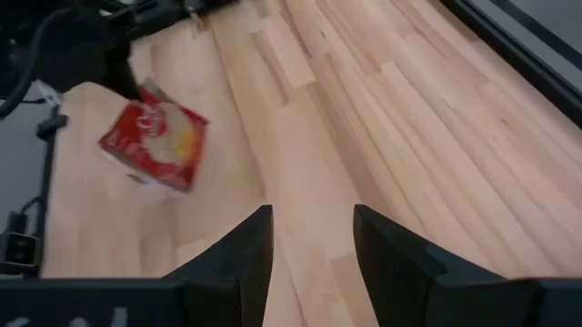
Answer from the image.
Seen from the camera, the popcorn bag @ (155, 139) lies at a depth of 35 cm.
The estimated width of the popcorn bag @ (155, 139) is 11 cm.
